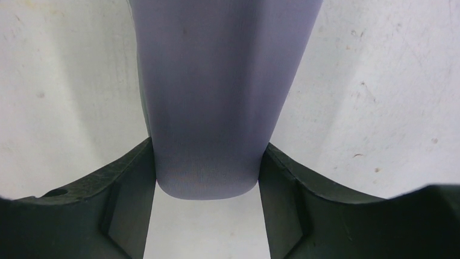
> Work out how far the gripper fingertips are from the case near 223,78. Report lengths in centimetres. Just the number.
6.3
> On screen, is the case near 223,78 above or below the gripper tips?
above
